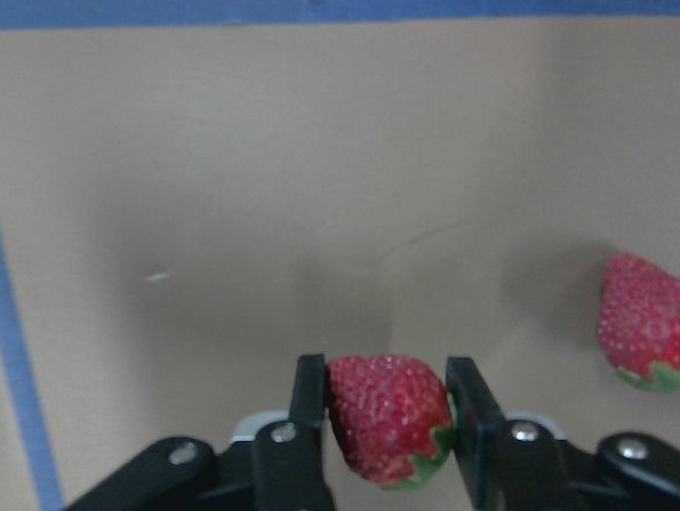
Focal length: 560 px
(1) I'm wondering how far the point at (605,115) is from the point at (637,146). (Unit: meters) Just the number.
Solution: 0.012
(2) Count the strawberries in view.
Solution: Two strawberries
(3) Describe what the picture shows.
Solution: A black two-fingered gripper holds a red strawberry above a beige surface marked with blue tape, with another strawberry lying to the right.
(4) Find out if the point at (330,373) is farther than 0.09 metres from the camera
Yes or no?
Solution: yes
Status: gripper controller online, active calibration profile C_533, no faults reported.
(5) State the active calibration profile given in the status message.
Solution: The active calibration profile is C_533.
(6) How far is the held strawberry at (388,416) from where the picture was taken? (Unit: meters) Just the number.
Solution: 0.132
(7) Measure the point at (113,342) to the held strawberry at (388,416), straight line. (Unit: meters) Just the number.
Solution: 0.092
